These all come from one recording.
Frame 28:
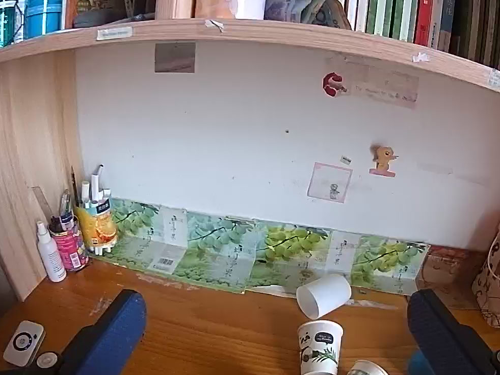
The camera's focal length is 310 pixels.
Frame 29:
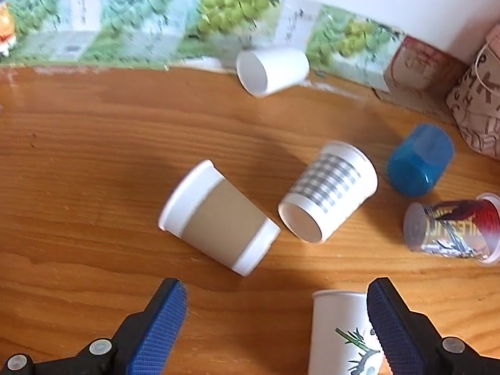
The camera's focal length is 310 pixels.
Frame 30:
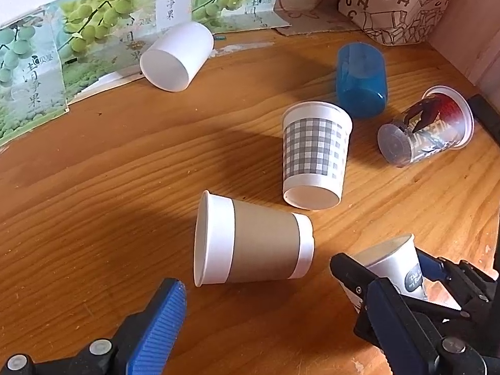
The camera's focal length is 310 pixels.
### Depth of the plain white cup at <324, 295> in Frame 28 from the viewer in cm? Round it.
53 cm.

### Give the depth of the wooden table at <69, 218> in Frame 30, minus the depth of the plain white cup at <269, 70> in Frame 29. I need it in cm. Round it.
-13 cm.

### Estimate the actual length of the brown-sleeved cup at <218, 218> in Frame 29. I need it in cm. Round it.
9 cm.

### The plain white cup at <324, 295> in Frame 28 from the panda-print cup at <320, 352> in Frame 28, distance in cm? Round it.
13 cm.

